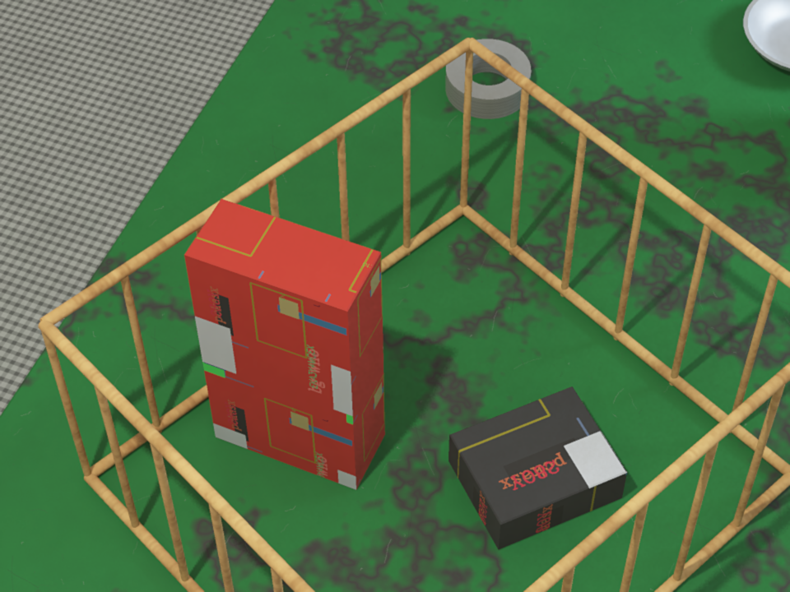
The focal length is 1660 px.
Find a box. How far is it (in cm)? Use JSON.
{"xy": [536, 467], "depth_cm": 92.4}
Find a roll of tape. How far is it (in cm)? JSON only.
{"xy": [488, 95], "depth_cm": 111.3}
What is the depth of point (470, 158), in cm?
110.5
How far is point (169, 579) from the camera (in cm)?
91.6
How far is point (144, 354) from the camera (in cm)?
91.2
